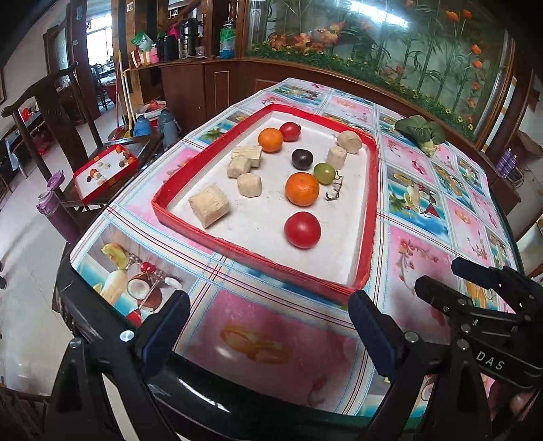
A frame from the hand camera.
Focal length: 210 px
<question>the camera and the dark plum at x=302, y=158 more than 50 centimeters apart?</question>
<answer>No.</answer>
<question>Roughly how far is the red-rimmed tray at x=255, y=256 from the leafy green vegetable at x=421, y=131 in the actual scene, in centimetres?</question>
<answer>Approx. 51.4 centimeters.</answer>
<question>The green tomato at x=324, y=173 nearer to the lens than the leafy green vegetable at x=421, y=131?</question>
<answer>Yes.</answer>
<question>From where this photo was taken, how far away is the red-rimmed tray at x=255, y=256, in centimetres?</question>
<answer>Approx. 14.8 centimeters.</answer>
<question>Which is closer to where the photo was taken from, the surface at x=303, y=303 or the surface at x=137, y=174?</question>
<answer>The surface at x=303, y=303.</answer>
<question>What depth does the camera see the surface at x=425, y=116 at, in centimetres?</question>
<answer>Approx. 86.3 centimeters.</answer>
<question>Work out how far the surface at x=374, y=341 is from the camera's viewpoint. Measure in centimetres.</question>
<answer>Approx. 7.4 centimeters.</answer>
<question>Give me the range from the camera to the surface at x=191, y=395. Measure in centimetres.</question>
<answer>Approx. 10.7 centimeters.</answer>
